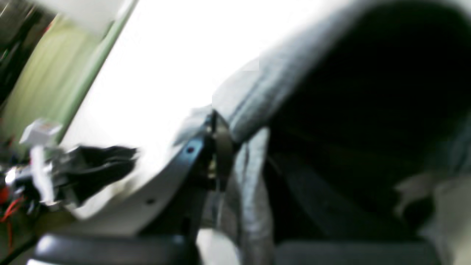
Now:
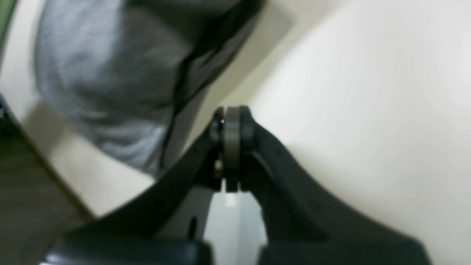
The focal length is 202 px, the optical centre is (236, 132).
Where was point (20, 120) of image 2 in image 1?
[71, 204]
